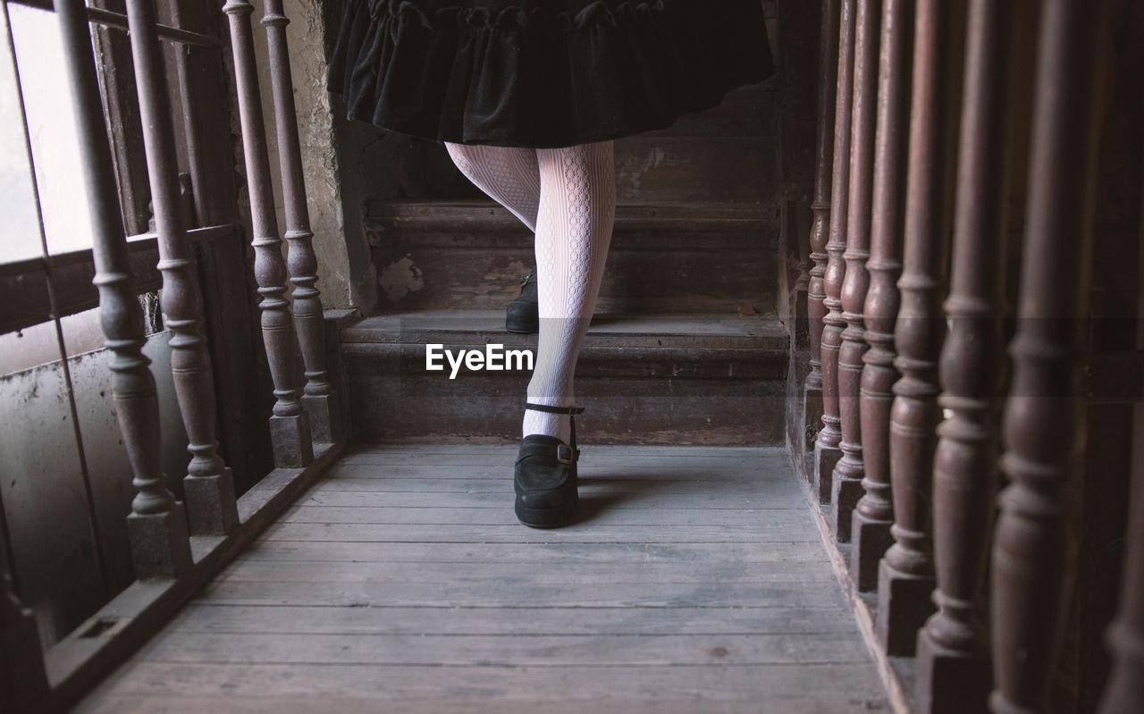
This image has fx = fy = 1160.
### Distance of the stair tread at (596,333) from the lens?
The camera is separated from the stair tread at (596,333) by 1.68 m.

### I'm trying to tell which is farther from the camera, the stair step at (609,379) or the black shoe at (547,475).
Between the stair step at (609,379) and the black shoe at (547,475), the more distant from the lens is the stair step.

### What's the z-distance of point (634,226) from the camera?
Point (634,226) is at a depth of 1.79 m.

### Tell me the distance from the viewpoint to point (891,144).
Judging by eye, point (891,144) is 1.16 m from the camera.

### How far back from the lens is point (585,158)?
The range from the camera to point (585,158) is 1.45 m.

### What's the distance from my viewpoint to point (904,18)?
The distance between the lens and point (904,18) is 1.14 m.

